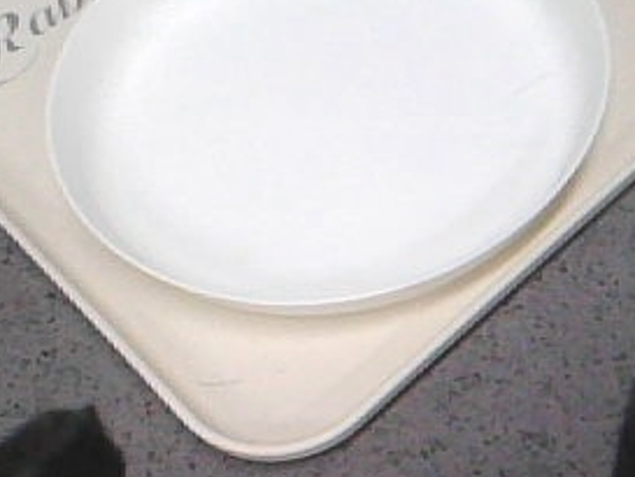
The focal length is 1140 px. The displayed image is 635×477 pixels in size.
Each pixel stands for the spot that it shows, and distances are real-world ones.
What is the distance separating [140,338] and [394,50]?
0.438 feet

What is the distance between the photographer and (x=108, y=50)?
1.312ft

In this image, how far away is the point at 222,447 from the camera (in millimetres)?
311

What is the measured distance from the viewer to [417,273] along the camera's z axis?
1.101 ft

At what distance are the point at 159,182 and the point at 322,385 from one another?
0.094 metres

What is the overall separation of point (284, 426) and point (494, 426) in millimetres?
58

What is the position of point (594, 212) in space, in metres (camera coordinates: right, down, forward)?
(0.083, -0.008, 0.341)

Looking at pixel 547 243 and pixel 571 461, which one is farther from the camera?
pixel 547 243

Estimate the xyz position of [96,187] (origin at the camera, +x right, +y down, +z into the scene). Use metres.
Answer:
(-0.070, -0.016, 0.367)

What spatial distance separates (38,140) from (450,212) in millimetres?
148

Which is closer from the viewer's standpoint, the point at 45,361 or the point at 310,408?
the point at 310,408

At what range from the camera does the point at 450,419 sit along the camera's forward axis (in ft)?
1.033

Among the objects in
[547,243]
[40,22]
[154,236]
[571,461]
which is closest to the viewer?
[571,461]

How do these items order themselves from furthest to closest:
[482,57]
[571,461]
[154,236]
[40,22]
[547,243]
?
[40,22]
[482,57]
[154,236]
[547,243]
[571,461]

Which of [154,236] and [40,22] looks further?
[40,22]

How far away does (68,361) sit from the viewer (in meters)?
0.346

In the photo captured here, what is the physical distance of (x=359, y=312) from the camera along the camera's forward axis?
33.7 centimetres

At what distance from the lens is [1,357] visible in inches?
13.82

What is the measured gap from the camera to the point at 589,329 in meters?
0.324

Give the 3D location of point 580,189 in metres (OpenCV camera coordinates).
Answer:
(0.081, -0.015, 0.348)

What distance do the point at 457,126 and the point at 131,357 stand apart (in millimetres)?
127

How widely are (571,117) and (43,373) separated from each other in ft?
0.591

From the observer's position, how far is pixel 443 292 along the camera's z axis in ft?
1.096
